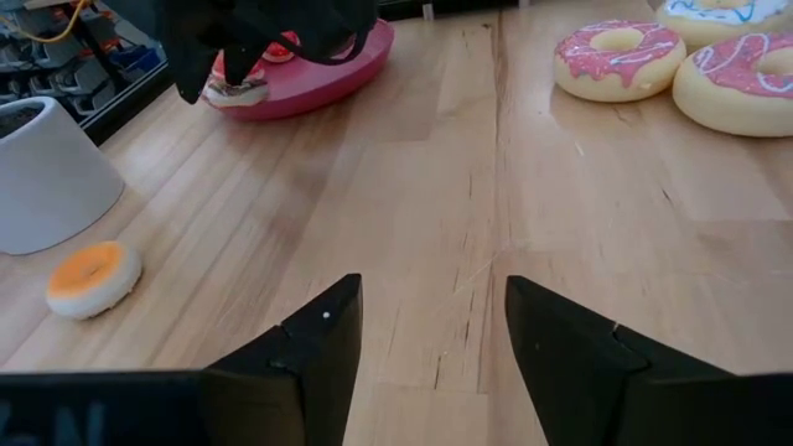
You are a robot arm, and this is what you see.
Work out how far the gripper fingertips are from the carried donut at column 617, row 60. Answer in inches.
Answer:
The carried donut at column 617, row 60 is 9.2 inches away.
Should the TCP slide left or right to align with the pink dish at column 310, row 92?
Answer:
Left, that's it.
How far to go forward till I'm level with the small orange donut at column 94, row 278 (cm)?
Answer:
10.1 centimetres ahead.
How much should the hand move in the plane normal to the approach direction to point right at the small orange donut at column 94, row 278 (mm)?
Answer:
The in-plane displacement from the gripper axis to the small orange donut at column 94, row 278 amounts to 180 millimetres to the left and 47 millimetres down.
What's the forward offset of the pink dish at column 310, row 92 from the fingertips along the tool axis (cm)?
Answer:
25.7 centimetres in the pointing direction.
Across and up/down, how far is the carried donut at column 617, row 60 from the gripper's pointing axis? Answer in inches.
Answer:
The in-plane displacement from the gripper axis to the carried donut at column 617, row 60 amounts to 5.1 inches to the right and 2.7 inches up.
